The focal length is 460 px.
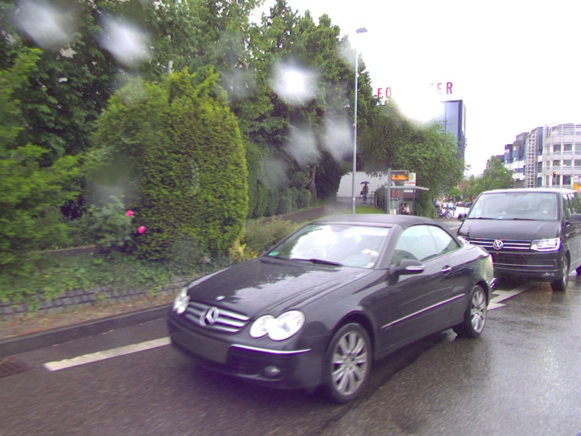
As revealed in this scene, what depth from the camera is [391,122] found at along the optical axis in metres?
36.8

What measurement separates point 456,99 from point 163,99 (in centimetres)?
4695

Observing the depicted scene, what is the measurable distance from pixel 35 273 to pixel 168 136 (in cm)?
282

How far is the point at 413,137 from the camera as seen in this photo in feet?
130

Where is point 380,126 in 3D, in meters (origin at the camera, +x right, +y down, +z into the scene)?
(7.76, -7.73, 41.21)

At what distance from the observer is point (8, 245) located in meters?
5.39

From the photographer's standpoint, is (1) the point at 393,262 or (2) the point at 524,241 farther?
(2) the point at 524,241

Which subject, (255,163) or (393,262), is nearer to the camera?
(393,262)

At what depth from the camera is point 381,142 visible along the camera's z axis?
39.4m

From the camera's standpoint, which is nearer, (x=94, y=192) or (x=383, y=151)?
(x=94, y=192)

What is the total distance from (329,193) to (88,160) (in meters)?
35.3

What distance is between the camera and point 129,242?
22.6 feet

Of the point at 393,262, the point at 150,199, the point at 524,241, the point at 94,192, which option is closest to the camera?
the point at 393,262

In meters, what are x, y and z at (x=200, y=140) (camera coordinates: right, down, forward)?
(-1.54, -1.29, 7.71)

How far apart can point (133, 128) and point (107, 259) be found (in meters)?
2.13

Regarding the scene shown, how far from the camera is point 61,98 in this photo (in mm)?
11300

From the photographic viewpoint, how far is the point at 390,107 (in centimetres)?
3759

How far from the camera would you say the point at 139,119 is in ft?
22.7

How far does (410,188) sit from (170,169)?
2689cm

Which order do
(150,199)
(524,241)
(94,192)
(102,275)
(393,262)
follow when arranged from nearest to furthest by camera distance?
(393,262), (102,275), (150,199), (94,192), (524,241)

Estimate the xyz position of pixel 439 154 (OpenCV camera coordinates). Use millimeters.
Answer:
(10769, -4528, 35250)

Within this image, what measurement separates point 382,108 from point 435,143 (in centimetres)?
472

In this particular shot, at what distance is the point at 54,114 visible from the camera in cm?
1138
